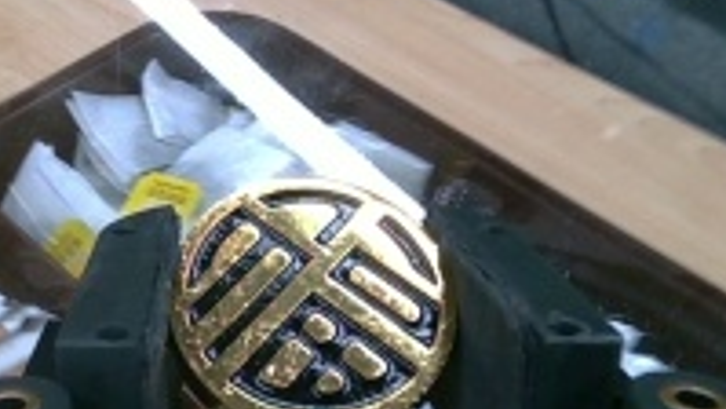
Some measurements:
Prompt: Pick the nearer of the point at (100, 122) and the knob located at (311, 308).
a: the knob located at (311, 308)
b: the point at (100, 122)
Response: a: the knob located at (311, 308)

Prompt: What distance separates the point at (337, 304) from the camera?
a: 9.4 cm
b: 4.3 cm
Response: a: 9.4 cm

Prompt: If I'm looking through this camera, how far away is the point at (366, 173)?
a: 28.2 cm
b: 46.9 cm
Response: a: 28.2 cm

Prompt: Guess how far the point at (238, 231) is from the lens.
a: 14.2 cm
b: 6.9 cm
c: 9.9 cm
d: 20.4 cm
Response: c: 9.9 cm

Prompt: Calculate the distance from the knob located at (311, 308) to the point at (366, 173).
a: 5.4 cm
b: 10.1 cm
c: 35.5 cm
d: 19.0 cm
Response: d: 19.0 cm

Prompt: Which is the more faraway one, the point at (78, 125) or the point at (268, 231)?
a: the point at (268, 231)
b: the point at (78, 125)
Response: b: the point at (78, 125)

Prompt: How far is the point at (52, 257) from me, looking through this camera?
a: 5.9 cm
b: 11.8 cm
c: 46.4 cm
d: 23.4 cm
Response: d: 23.4 cm

